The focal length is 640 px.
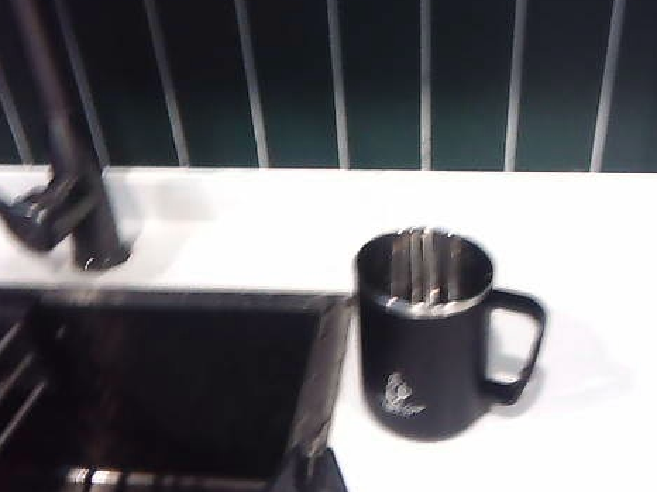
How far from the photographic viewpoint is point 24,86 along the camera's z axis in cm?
60.9

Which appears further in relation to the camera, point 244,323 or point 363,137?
point 363,137

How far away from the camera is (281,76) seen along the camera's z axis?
0.570 meters

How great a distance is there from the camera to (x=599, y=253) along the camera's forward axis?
561 mm

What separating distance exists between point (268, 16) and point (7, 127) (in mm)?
281

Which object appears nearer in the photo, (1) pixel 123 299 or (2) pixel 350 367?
(2) pixel 350 367

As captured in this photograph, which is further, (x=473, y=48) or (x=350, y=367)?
(x=473, y=48)

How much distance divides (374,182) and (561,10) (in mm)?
218

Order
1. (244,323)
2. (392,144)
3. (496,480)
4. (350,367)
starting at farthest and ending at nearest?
(392,144), (244,323), (350,367), (496,480)

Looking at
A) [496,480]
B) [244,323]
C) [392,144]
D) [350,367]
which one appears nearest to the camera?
[496,480]

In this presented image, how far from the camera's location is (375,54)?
0.544m

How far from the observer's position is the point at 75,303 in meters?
0.540

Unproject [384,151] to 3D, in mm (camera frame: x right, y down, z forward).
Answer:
(52, -88, 592)

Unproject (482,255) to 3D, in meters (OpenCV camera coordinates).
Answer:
(0.095, 0.006, 0.388)

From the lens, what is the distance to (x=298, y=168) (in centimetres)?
61.7

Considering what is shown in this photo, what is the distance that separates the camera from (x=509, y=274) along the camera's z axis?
0.544 meters

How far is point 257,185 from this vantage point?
0.618 meters

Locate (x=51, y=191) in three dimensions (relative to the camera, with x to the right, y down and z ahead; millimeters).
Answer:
(-223, -45, 539)

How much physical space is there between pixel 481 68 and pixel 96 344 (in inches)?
15.65

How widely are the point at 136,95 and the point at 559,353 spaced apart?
0.431 metres

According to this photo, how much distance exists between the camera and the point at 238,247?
2.009ft

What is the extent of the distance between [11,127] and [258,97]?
240 mm

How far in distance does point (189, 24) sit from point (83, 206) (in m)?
0.179
